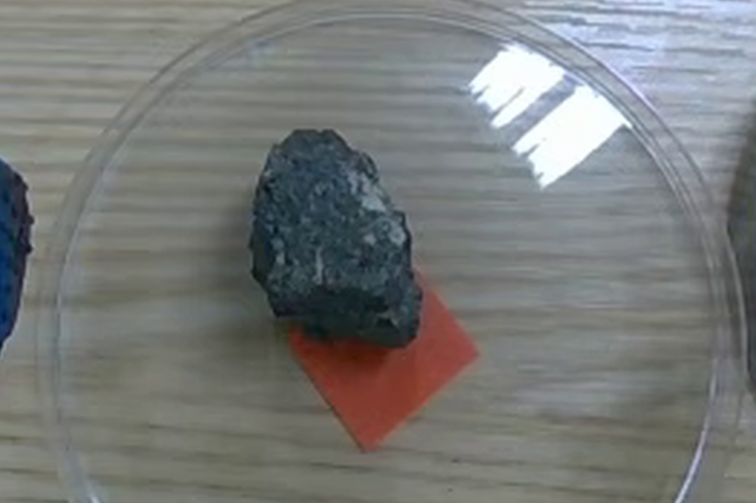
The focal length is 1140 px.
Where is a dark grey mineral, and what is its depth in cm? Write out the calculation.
Location: (329, 240)
Edges: (336, 133), (336, 337)
Span in the image = 337 - 133 = 204 px
Physical span ≈ 2.6 cm
Distance from the camera = focal length × physical span / span in the image = 1140 × 2.6 / 204 = 14.5 cm
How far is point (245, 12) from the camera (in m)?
0.164
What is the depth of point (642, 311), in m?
0.160
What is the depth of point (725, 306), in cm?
16.1
